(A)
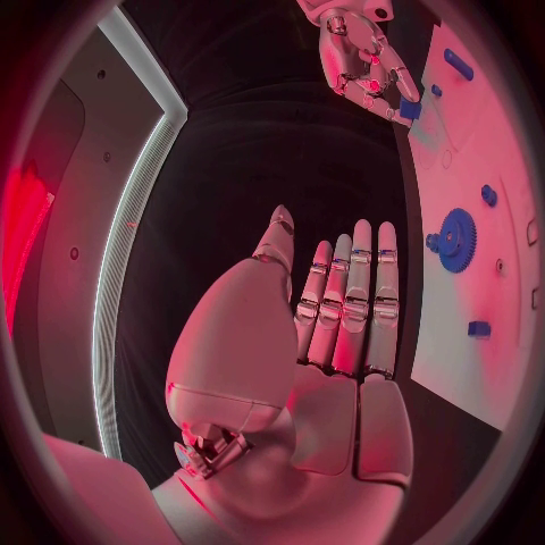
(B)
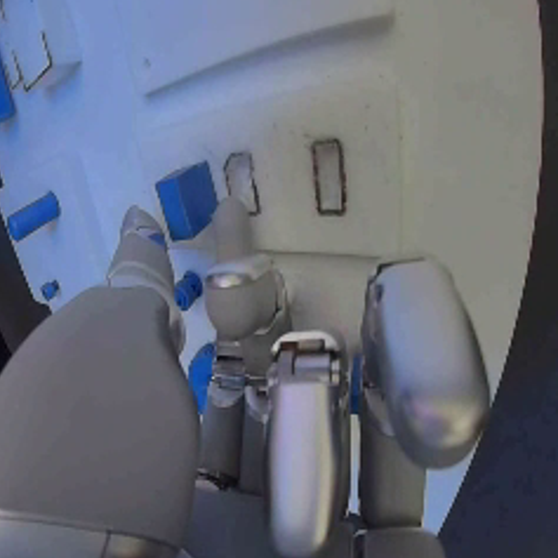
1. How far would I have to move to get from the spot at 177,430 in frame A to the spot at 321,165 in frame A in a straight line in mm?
1242
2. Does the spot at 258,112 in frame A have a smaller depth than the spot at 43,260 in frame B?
No
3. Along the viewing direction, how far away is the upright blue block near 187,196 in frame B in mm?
125
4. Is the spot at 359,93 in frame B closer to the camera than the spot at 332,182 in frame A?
Yes
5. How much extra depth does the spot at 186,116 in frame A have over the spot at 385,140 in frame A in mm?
432
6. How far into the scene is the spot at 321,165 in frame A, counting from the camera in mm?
609
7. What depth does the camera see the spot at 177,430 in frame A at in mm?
541
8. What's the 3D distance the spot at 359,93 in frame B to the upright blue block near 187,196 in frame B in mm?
72
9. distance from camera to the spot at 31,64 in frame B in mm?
131
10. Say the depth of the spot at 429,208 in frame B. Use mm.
117
